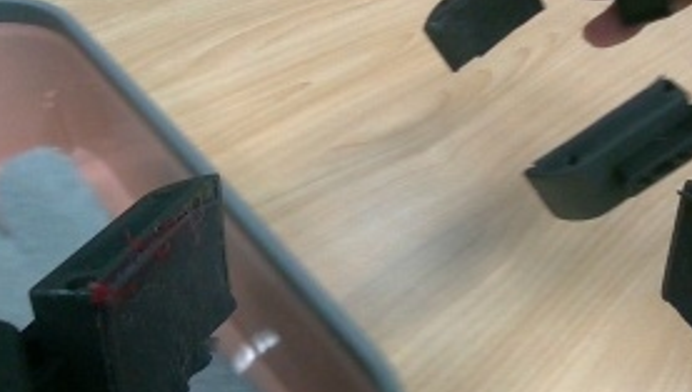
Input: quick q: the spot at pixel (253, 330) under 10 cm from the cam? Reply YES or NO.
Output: NO
